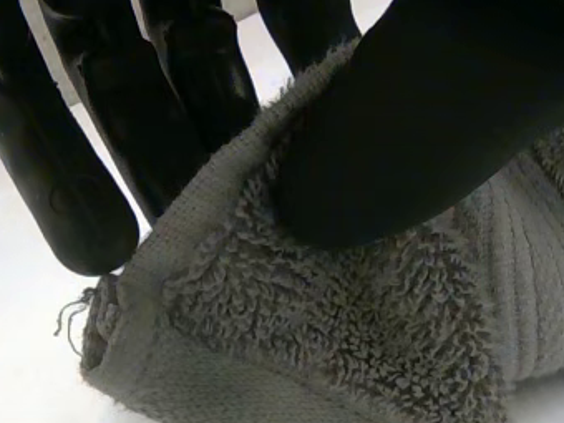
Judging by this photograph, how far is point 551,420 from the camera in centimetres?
16.3

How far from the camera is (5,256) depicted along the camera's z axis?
1.335 feet

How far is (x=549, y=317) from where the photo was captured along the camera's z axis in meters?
0.145

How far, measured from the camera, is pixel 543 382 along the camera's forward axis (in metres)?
0.173

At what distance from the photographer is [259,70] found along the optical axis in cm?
52.6

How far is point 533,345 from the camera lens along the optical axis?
5.72 inches

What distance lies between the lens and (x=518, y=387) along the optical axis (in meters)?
0.175

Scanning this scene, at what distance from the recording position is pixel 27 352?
299 mm

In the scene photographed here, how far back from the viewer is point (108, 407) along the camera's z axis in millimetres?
241
